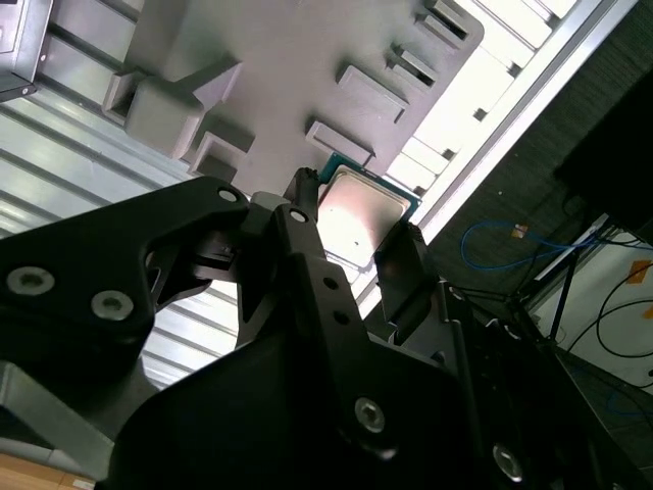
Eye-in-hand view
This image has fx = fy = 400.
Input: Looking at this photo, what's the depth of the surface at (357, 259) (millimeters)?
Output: 154
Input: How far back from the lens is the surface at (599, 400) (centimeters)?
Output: 166.7
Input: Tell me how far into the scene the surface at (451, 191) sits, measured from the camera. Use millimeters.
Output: 361
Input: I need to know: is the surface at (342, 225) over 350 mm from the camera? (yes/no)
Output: No.
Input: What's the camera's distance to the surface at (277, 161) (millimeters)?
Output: 339
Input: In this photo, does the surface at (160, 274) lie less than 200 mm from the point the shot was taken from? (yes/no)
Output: Yes.
